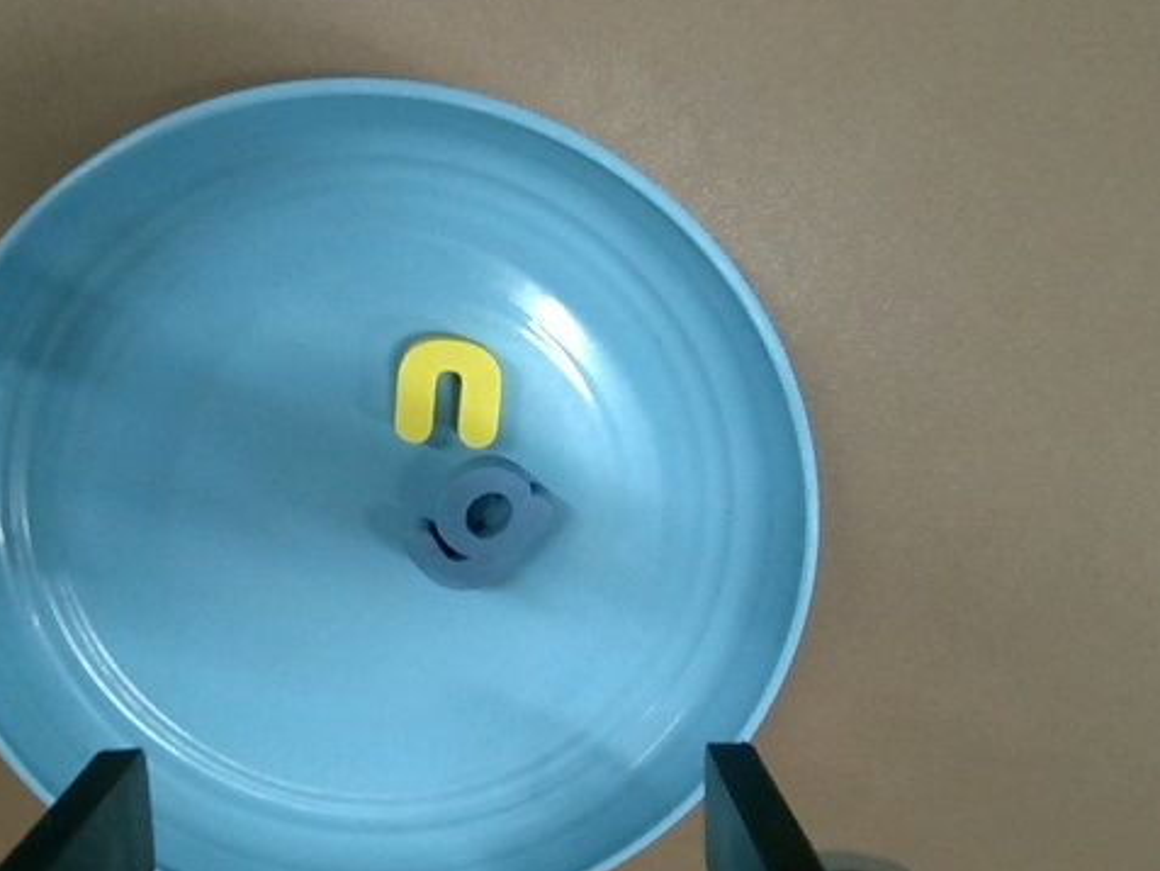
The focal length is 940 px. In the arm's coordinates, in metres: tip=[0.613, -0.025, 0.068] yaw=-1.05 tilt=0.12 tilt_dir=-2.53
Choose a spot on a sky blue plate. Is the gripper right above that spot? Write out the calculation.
Sky blue plate: pixel (171, 495)
Spot straight below the gripper: (441, 599)
Error right in the picture ≈ -0.062 m
Error up in the picture ≈ 0.027 m
Picture right, in the arm's axes = (cos(yaw), sin(yaw)) = (cos(-1.05), sin(-1.05)) = (0.498, -0.867)
Picture up, in the arm's axes = (-sin(yaw), cos(yaw)) = (0.867, 0.498)
Move = error right × picture right + error up × picture up = -0.062 × (0.498, -0.867) + 0.027 × (0.867, 0.498) = (-0.007, 0.067) m
Target = tip + move = (0.613, -0.025) + (-0.007, 0.067) = (0.606, 0.042) m
Length of the move = √((-0.007)² + 0.067²) = 0.067 m
Lined up (within 0.02 m)? 0.067 ≥ 0.02, so no
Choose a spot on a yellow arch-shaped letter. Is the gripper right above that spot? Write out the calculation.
Yellow arch-shaped letter: pixel (429, 361)
Spot straight below the gripper: (441, 599)
Error right in the picture ≈ -0.001 m
Error up in the picture ≈ 0.058 m
Picture right, in the arm's axes = (cos(yaw), sin(yaw)) = (cos(-1.05), sin(-1.05)) = (0.498, -0.867)
Picture up, in the arm's axes = (-sin(yaw), cos(yaw)) = (0.867, 0.498)
Move = error right × picture right + error up × picture up = -0.001 × (0.498, -0.867) + 0.058 × (0.867, 0.498) = (0.050, 0.030) m
Target = tip + move = (0.613, -0.025) + (0.050, 0.030) = (0.663, 0.005) m
Length of the move = √(0.050² + 0.030²) = 0.058 m
Lined up (within 0.02 m)? 0.058 ≥ 0.02, so no
